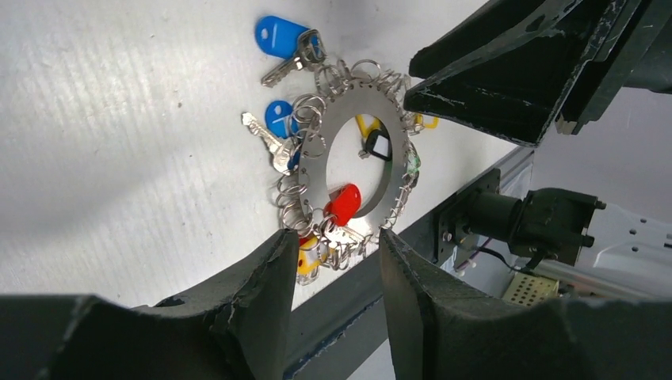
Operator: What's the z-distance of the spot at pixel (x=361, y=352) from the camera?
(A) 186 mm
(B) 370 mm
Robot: B
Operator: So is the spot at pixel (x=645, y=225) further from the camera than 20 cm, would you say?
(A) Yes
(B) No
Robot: A
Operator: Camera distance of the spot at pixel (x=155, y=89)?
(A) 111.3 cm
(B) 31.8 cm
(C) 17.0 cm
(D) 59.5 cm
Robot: C
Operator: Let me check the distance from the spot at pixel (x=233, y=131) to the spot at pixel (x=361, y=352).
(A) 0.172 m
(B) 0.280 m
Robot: B
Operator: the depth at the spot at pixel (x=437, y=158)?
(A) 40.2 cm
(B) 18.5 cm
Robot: A
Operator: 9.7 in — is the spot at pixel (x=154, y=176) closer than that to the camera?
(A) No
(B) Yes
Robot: B
